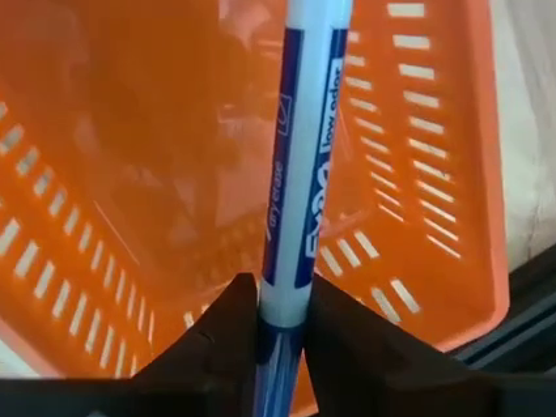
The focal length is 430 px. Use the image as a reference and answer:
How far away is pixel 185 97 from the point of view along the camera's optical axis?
4.94 inches

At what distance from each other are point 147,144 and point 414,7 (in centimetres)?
8.1

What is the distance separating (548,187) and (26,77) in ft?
0.656

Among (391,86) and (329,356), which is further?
(391,86)

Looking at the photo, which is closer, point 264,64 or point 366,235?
point 264,64

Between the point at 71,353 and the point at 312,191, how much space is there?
72mm

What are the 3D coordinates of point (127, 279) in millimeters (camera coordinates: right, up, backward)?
(-51, -24, -139)

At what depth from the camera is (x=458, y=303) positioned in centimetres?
13.0

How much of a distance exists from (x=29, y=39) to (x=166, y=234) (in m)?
0.071

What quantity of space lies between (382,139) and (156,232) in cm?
7.9

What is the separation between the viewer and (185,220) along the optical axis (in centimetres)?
14.4

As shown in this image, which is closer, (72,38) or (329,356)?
(329,356)

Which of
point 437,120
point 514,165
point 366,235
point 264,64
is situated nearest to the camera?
point 437,120

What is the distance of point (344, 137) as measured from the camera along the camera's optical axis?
0.476ft

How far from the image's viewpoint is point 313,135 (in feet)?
0.241

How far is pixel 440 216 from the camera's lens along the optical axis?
124 mm

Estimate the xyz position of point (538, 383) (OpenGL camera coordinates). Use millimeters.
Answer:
(22, -15, -37)

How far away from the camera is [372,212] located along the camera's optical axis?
0.157m

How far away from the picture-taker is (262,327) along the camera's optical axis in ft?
0.287

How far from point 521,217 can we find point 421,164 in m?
0.098

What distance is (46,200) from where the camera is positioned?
111mm

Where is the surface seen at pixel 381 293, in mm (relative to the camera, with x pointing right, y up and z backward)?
(34, -28, -144)

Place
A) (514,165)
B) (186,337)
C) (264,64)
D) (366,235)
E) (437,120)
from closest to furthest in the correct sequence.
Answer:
(186,337)
(437,120)
(264,64)
(366,235)
(514,165)
